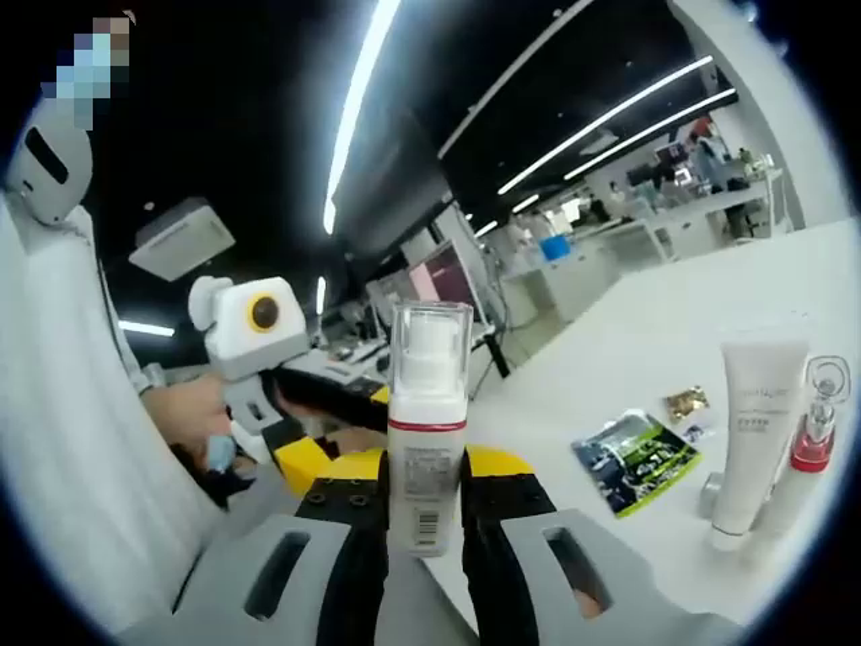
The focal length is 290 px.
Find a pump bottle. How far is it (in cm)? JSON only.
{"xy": [428, 431], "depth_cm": 9.4}
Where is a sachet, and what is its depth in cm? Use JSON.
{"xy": [635, 462], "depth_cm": 23.8}
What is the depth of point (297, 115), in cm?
164.6
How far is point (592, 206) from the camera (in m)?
3.745
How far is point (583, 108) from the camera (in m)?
2.777
